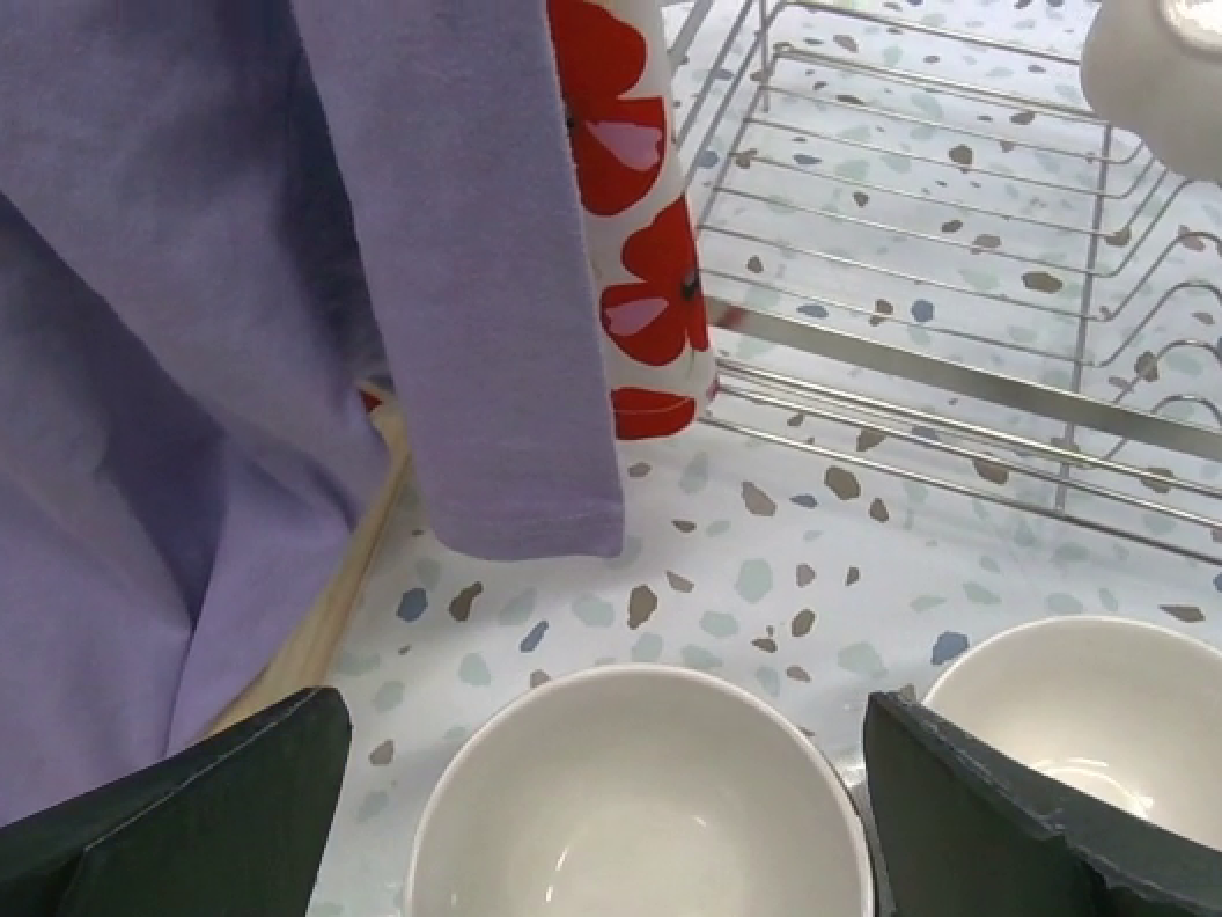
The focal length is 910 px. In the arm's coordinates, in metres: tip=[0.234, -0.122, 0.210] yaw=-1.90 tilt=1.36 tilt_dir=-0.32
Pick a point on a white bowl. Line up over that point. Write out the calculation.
White bowl: pixel (642, 892)
Where the gripper would land: (622, 881)
Error right in the picture ≈ 0.006 m
Error up in the picture ≈ -0.002 m
Picture right, in the arm's axes = (cos(yaw), sin(yaw)) = (cos(-1.90), sin(-1.90)) = (-0.323, -0.946)
Picture up, in the arm's axes = (-sin(yaw), cos(yaw)) = (0.946, -0.323)
Move = error right × picture right + error up × picture up = 0.006 × (-0.323, -0.946) + (-0.002) × (0.946, -0.323) = (-0.004, -0.005) m
Target = tip + move = (0.234, -0.122) + (-0.004, -0.005) = (0.230, -0.127) m
Length of the move = √((-0.004)² + (-0.005)²) = 0.006 m
Lined up before moving (within 0.02 m)? 0.006 < 0.02, so yes
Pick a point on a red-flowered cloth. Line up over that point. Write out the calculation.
Red-flowered cloth: pixel (609, 40)
Where the gripper would land: (622, 881)
Error right in the picture ≈ -0.001 m
Error up in the picture ≈ 0.156 m
Picture right, in the arm's axes = (cos(yaw), sin(yaw)) = (cos(-1.90), sin(-1.90)) = (-0.323, -0.946)
Picture up, in the arm's axes = (-sin(yaw), cos(yaw)) = (0.946, -0.323)
Move = error right × picture right + error up × picture up = -0.001 × (-0.323, -0.946) + 0.156 × (0.946, -0.323) = (0.148, -0.049) m
Target = tip + move = (0.234, -0.122) + (0.148, -0.049) = (0.382, -0.171) m
Length of the move = √(0.148² + (-0.049)²) = 0.156 m
Lined up before moving (within 0.02 m)? 0.156 ≥ 0.02, so no
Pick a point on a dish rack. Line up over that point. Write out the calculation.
Dish rack: pixel (970, 295)
Where the gripper would land: (622, 881)
Error right in the picture ≈ 0.177 m
Error up in the picture ≈ 0.305 m
Picture right, in the arm's axes = (cos(yaw), sin(yaw)) = (cos(-1.90), sin(-1.90)) = (-0.323, -0.946)
Picture up, in the arm's axes = (-sin(yaw), cos(yaw)) = (0.946, -0.323)
Move = error right × picture right + error up × picture up = 0.177 × (-0.323, -0.946) + 0.305 × (0.946, -0.323) = (0.231, -0.266) m
Target = tip + move = (0.234, -0.122) + (0.231, -0.266) = (0.465, -0.388) m
Length of the move = √(0.231² + (-0.266)²) = 0.352 m
Lined up before moving (within 0.02 m)? 0.352 ≥ 0.02, so no
